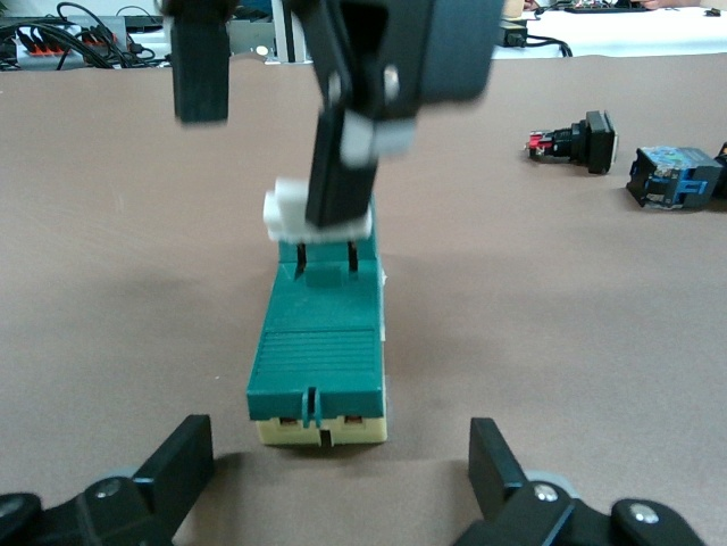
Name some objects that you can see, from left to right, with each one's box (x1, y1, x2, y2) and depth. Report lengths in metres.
1. green plastic connector: [246, 230, 386, 445]; 0.142 m
2. white plastic part: [264, 177, 373, 245]; 0.169 m
3. white plastic part: [340, 110, 416, 168]; 0.135 m
4. black blue electrical component: [626, 146, 722, 209]; 0.274 m

